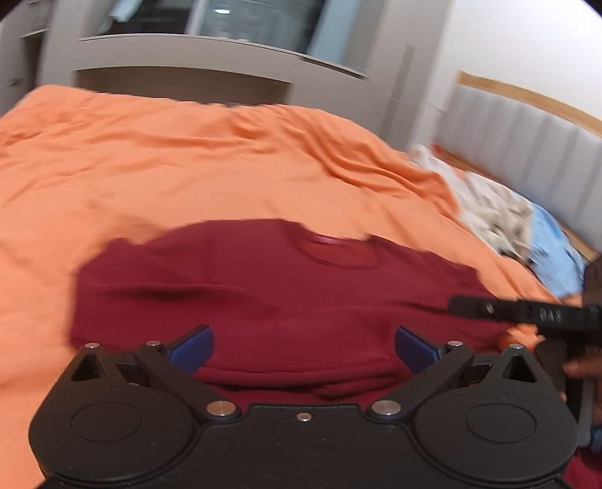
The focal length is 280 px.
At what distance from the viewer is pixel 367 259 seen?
400 millimetres

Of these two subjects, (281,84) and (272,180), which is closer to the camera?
(272,180)

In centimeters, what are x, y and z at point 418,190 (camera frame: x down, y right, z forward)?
(-20.6, 33.9, 77.8)

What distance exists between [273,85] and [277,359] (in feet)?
5.719

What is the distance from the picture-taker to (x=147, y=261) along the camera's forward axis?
25.2cm

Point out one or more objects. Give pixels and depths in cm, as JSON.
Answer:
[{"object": "orange blanket", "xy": [195, 158], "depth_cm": 57.8}]

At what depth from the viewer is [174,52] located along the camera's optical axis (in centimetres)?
109.7

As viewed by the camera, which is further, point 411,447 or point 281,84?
point 281,84

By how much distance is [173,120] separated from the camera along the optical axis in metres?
0.671

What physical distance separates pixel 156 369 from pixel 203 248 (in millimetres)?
235

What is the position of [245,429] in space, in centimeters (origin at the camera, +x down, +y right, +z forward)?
(3.7, -1.3, 5.2)

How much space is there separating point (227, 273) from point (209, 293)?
3.4 cm

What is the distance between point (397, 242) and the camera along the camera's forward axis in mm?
485

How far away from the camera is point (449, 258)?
461 millimetres

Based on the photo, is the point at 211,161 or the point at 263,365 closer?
the point at 263,365

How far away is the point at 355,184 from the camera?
2.458ft

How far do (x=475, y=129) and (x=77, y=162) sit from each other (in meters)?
1.611

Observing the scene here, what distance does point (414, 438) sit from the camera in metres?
0.048
